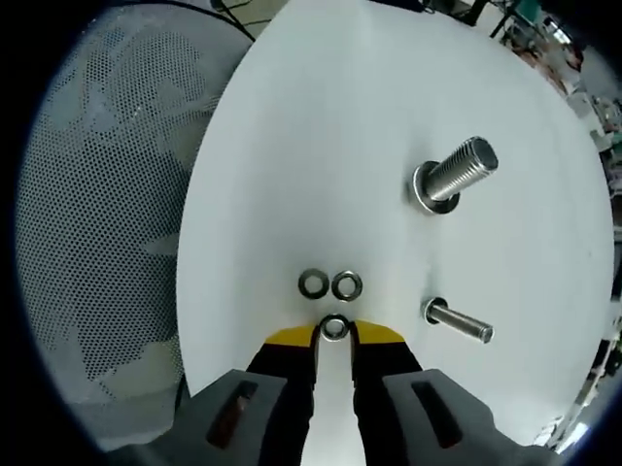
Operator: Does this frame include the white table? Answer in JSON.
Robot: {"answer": true}
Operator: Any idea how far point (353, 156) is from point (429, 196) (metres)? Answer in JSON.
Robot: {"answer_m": 0.059}
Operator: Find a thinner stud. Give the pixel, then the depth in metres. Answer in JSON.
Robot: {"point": [459, 323], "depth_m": 0.084}
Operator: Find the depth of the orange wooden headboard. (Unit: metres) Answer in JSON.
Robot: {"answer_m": null}
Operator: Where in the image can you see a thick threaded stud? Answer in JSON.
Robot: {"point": [457, 167]}
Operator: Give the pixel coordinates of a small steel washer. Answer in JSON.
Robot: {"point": [334, 327]}
